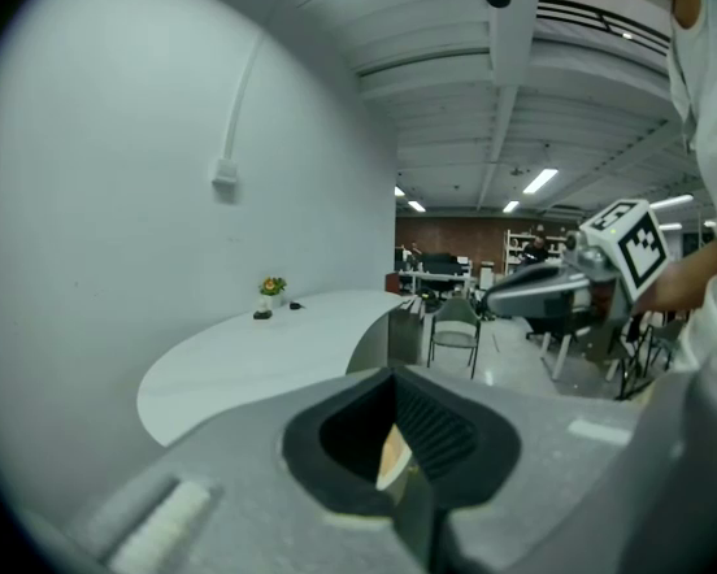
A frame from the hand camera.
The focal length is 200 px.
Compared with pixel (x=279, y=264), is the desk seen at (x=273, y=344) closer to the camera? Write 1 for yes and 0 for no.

1

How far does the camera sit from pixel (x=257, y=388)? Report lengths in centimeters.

Approx. 39.1 centimeters.

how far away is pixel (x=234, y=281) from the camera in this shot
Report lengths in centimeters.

Approx. 76.7 centimeters.

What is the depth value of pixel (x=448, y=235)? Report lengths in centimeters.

Approx. 473.5 centimeters.

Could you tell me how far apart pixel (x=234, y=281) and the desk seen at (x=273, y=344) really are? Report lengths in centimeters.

Approx. 37.2 centimeters.

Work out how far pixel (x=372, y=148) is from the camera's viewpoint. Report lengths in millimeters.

Approx. 1549 millimeters.

